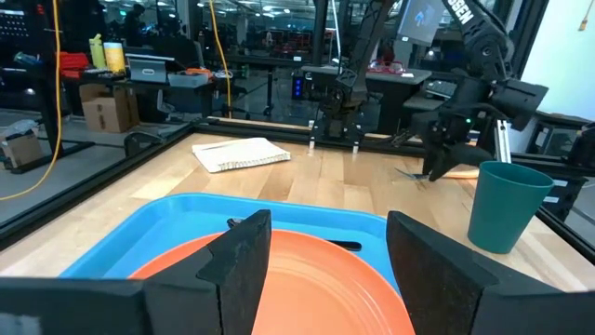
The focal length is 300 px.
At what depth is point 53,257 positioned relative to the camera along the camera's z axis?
32.6 cm

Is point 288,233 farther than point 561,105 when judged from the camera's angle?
No

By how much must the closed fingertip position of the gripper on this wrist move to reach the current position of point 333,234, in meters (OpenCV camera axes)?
(0.036, 0.070, 0.311)

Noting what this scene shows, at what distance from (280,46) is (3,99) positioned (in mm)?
2792

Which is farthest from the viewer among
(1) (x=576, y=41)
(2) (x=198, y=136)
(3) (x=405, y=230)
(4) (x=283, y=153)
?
(1) (x=576, y=41)

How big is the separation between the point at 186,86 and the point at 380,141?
4.858 ft

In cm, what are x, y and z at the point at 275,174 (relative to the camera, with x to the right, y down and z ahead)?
(-4.8, 0.8, 59.2)

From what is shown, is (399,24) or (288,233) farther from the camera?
(399,24)

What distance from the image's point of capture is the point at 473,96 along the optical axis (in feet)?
1.74

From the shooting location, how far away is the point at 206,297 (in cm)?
5.3

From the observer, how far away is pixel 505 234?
0.40m

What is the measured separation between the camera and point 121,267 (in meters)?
0.32

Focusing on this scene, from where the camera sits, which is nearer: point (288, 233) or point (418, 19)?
point (288, 233)

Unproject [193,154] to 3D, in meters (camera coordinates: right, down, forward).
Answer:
(-0.228, -0.033, 0.646)

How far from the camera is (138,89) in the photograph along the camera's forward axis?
1837 millimetres

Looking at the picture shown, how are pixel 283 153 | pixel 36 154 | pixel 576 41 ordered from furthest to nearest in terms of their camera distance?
pixel 576 41, pixel 36 154, pixel 283 153

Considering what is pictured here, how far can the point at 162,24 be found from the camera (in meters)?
3.39

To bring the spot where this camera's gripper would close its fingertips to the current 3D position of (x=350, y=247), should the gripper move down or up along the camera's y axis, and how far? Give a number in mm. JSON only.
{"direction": "down", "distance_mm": 82}

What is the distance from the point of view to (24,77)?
2.09m

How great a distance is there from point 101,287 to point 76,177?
8.644 feet

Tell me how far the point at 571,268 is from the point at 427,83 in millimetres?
1081

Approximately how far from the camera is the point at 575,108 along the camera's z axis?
305.0 centimetres

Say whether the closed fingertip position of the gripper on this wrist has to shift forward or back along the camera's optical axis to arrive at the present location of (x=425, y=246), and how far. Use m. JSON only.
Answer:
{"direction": "back", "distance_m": 0.032}

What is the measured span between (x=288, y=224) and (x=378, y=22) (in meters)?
0.47

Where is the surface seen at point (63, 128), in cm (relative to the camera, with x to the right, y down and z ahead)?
(-239.5, -42.0, 301.4)

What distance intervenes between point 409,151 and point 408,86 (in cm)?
44.0

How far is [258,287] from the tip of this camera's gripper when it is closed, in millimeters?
34
